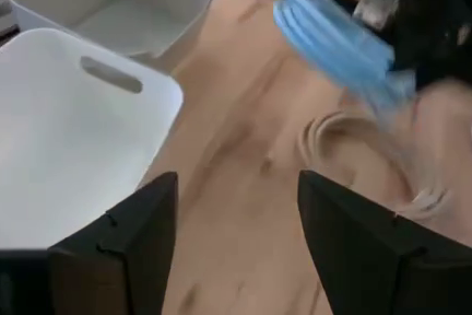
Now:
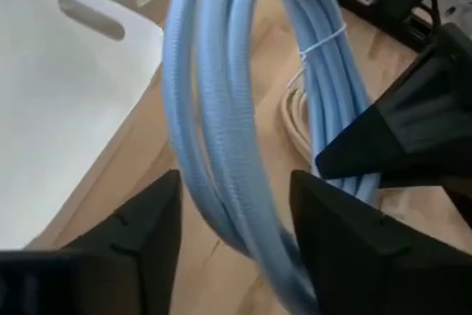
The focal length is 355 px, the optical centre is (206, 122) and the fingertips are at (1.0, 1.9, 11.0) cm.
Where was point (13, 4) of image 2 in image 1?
[41, 69]
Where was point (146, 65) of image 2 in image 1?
[164, 114]
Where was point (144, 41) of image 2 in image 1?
[161, 91]
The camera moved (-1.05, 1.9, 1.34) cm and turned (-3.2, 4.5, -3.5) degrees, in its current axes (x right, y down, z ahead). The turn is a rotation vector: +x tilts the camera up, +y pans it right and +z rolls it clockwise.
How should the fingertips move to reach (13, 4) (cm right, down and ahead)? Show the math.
Match in image 1: (41, 69)
Lens distortion: small
With the camera's turn undone = (41, 69) rotated by (3.2, -4.5, 3.5) degrees = (8, 34)
Parallax in y = 34 - 4 = 30 px
Pixels from centre = 34 - 122 = -88 px
Depth = (focal length × move down - pixels from centre × move ahead) / parallax = (355 × 1.9 - (-88) × 1.34) / 30 = (674.5 - (-117.92)) / 30 = 792.42 / 30 = 26.4 cm
Right of the camera ≈ -14.5 cm
Down from the camera ≈ -8.9 cm
Offset = (right, down, depth) - fingertips = (-14.5, -8.9, 26.4) - (1.0, 1.9, 11.0) = (-15.5, -10.8, 15.4) cm
Would closing now pinch that exact spot? no
